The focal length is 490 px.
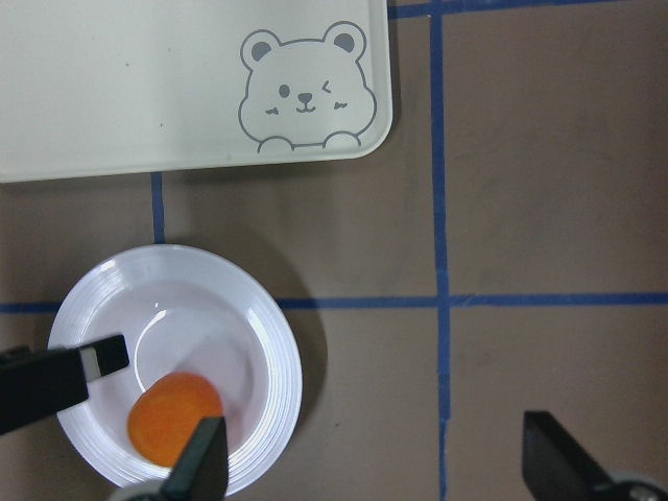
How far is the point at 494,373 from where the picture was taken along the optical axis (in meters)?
0.409

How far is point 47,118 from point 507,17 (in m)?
0.401

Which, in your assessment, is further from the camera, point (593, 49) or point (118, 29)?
point (118, 29)

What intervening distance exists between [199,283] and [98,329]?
10.1cm

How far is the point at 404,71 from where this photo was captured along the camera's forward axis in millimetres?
394

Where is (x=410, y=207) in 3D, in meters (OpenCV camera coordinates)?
(0.062, -0.036, 0.404)

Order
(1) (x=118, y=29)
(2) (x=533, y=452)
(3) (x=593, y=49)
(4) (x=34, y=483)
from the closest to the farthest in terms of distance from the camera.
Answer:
(2) (x=533, y=452) < (3) (x=593, y=49) < (1) (x=118, y=29) < (4) (x=34, y=483)

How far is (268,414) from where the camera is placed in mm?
413

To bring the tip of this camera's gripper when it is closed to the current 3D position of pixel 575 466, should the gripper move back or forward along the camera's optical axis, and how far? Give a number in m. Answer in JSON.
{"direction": "back", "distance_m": 0.045}

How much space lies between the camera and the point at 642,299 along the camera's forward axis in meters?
0.389

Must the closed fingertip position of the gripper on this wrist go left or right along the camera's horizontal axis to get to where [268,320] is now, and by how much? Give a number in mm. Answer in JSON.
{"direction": "left", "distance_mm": 67}

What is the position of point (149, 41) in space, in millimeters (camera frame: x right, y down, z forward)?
(-159, -179, 415)

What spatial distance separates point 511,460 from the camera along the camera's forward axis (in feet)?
1.358

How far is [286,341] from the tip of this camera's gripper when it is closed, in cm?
24.3

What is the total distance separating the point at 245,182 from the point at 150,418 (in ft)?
0.678

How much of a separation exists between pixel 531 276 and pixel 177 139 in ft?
1.049

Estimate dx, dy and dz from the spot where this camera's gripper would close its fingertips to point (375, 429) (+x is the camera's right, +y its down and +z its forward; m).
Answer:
(0.022, 0.099, 0.266)

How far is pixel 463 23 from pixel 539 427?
343mm

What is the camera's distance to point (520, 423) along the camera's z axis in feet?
1.345

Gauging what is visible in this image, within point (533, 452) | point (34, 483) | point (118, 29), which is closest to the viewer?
point (533, 452)

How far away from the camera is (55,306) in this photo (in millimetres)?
452

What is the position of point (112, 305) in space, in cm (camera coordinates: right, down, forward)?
(-19.2, 4.7, 41.5)

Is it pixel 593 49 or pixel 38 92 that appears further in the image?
pixel 38 92

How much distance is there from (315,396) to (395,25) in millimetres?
319

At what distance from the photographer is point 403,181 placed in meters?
0.402

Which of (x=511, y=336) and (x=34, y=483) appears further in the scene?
(x=34, y=483)

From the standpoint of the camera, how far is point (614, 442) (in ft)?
1.319
